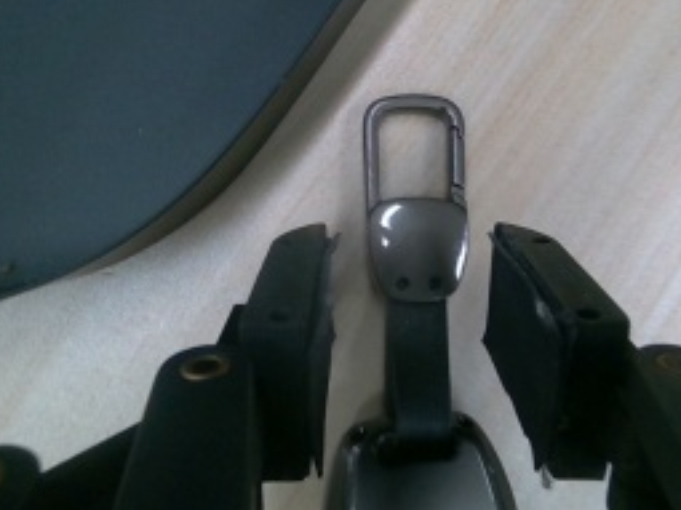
Which has more distance from the camera: the point at (255, 68) or the point at (231, 407)?
A: the point at (255, 68)
B: the point at (231, 407)
A: the point at (255, 68)
Work out how far the point at (164, 126) is from the camera's viewpoint.
A: 225 millimetres
B: 122 millimetres
B: 122 millimetres
i need the depth for the point at (527, 297)
A: 24 millimetres
B: 13 millimetres
C: 45 millimetres
D: 82 millimetres
D: 82 millimetres
If I'm looking through this camera, how far away is the point at (369, 444)?
A: 60 millimetres
B: 408 millimetres
C: 113 millimetres
D: 215 millimetres
C: 113 millimetres
What is the depth value of the point at (546, 198)?
A: 61 millimetres
B: 266 millimetres
C: 128 millimetres
C: 128 millimetres
